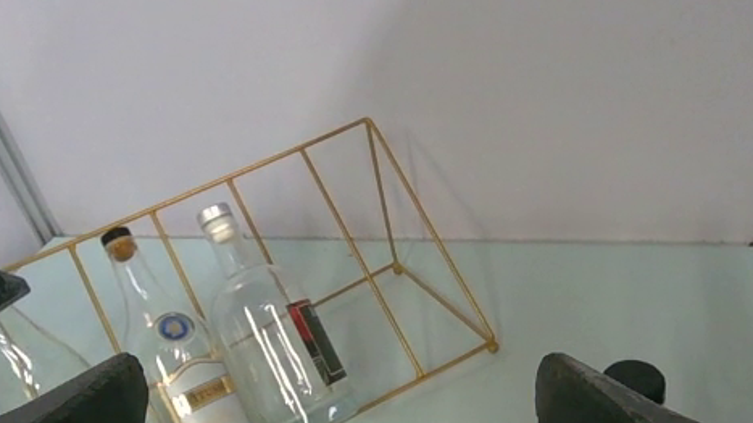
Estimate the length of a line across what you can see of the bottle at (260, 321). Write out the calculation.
Actual size ≈ 8.7 cm
Opposite edges: (221, 341), (306, 298)
Size in pixels = sqrt((306 - 221)^2 + (341 - 298)^2) = 95 px
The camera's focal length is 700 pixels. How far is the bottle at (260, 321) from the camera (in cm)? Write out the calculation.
Distance from the camera = focal length * actual size / size in pixels = 700 * 8.7 / 95 = 64.1 cm
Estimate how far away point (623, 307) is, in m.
0.742
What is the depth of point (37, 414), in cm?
10.7
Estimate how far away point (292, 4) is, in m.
0.812
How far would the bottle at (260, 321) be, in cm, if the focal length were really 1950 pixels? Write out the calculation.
Distance from the camera = focal length * actual size / size in pixels = 1950 * 8.7 / 95 = 178.6 cm
